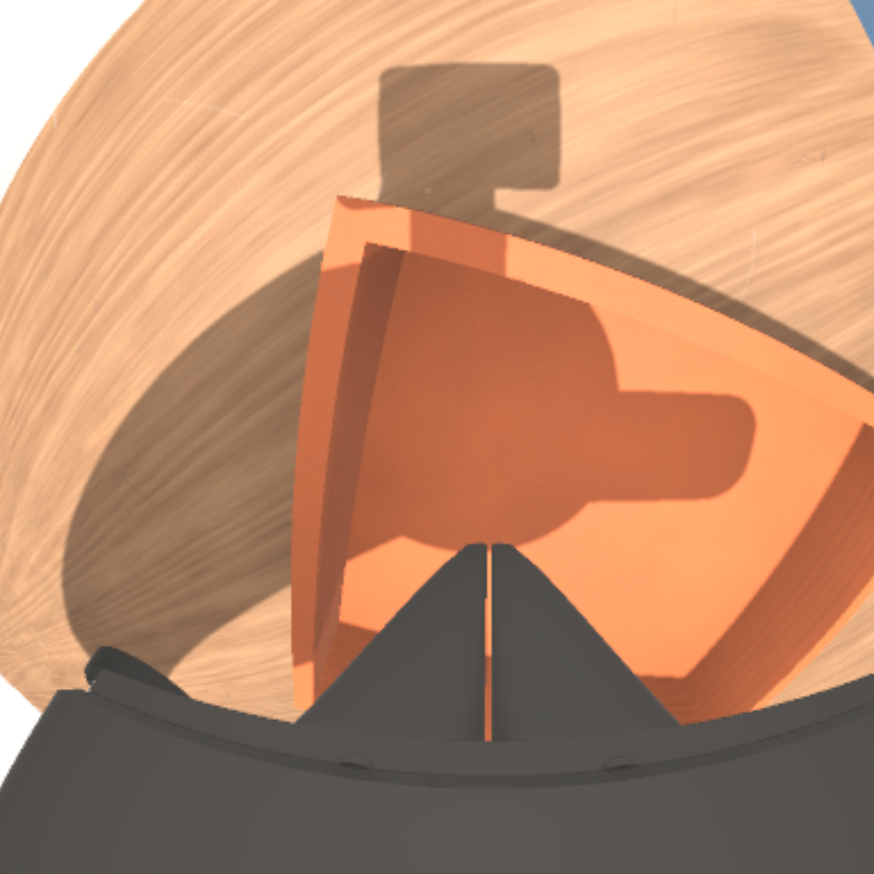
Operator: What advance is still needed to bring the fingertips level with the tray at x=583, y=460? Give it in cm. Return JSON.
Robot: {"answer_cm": 2.3}
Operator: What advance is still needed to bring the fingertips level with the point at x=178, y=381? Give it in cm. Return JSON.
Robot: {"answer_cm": 2.7}
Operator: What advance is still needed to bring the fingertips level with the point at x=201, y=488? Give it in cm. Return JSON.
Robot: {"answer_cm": 2.8}
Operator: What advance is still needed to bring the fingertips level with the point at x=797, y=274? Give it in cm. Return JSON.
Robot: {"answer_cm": 2.5}
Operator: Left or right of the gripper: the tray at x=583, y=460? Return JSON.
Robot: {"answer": "right"}
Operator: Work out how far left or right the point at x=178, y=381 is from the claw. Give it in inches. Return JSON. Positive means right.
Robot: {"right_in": -3.7}
